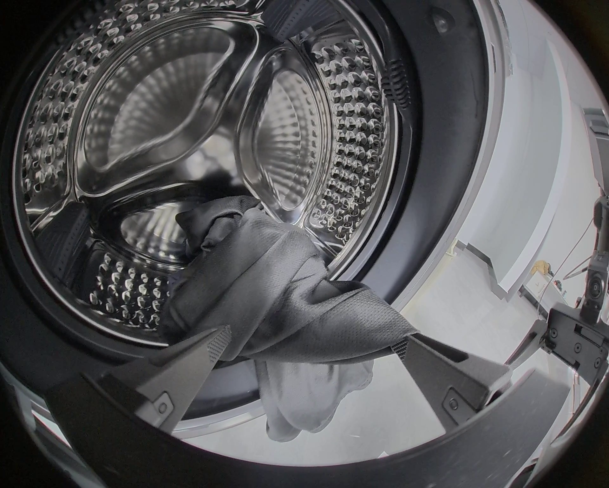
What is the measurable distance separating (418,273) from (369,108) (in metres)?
0.253

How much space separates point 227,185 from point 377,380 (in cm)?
65.2

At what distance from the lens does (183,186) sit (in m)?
0.219

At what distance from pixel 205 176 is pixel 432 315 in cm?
102.7

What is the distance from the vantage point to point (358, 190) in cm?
30.2

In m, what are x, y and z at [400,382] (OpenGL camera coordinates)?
(0.318, -0.452, -0.390)

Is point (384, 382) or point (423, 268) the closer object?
point (423, 268)

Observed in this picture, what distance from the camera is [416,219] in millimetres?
138

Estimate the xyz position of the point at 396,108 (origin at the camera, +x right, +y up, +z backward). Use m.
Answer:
(0.076, 0.110, -0.099)

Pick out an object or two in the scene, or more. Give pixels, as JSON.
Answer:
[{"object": "drum", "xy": [159, 126]}]

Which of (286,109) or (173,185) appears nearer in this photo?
(173,185)

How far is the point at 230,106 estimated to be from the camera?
0.192 meters

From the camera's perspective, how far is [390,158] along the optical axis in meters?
0.138

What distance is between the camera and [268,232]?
0.139 meters

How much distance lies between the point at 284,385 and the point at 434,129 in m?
0.260

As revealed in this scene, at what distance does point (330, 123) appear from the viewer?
292mm

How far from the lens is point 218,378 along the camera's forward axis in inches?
4.79
